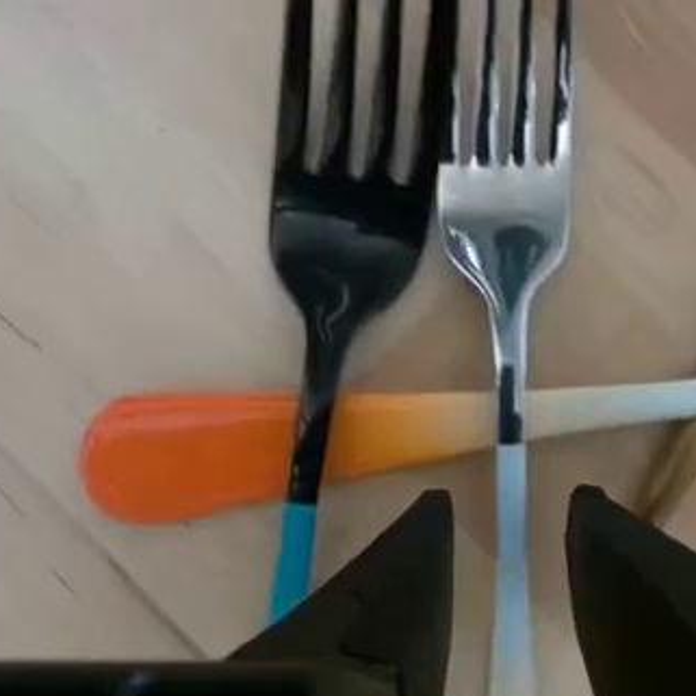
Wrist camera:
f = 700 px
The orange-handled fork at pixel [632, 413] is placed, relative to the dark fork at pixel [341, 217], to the right in this shot.
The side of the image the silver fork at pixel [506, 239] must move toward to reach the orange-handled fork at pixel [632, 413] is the right.
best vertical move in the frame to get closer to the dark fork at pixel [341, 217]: up
